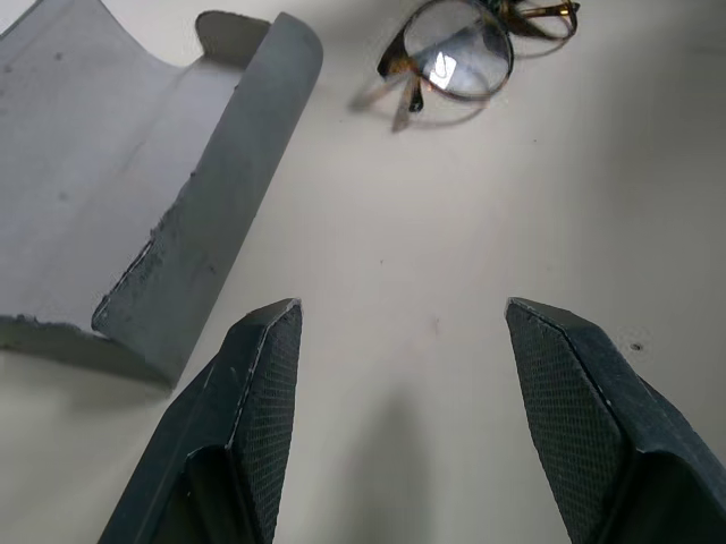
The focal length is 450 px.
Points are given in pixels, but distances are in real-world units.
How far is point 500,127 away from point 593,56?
0.216 ft

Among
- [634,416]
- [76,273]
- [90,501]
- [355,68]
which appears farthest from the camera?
[355,68]

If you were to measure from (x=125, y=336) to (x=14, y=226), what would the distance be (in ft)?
0.324

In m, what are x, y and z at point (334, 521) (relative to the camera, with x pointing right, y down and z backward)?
(-0.007, 0.061, -0.110)

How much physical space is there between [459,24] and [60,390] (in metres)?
0.214

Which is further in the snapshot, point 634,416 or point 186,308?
point 186,308

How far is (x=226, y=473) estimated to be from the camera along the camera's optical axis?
6.0 centimetres

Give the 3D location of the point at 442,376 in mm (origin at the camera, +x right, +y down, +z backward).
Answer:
(23, 30, -129)

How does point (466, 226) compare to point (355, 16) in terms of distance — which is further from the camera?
point (355, 16)

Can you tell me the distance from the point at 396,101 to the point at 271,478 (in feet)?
0.546

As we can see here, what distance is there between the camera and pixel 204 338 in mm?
143

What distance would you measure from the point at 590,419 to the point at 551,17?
0.723 feet

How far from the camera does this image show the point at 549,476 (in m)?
0.083

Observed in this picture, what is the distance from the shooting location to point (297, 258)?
6.17 inches

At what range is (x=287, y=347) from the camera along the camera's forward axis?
95 millimetres

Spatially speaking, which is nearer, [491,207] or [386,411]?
[386,411]

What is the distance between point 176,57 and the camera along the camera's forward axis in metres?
0.223

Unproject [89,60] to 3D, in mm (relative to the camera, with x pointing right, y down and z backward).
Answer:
(-124, -97, -200)

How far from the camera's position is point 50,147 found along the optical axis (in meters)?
0.191

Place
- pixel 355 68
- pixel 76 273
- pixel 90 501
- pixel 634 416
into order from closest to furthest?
pixel 634 416 → pixel 90 501 → pixel 76 273 → pixel 355 68

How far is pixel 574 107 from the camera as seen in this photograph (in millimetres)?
187

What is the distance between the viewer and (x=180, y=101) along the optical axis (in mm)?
204
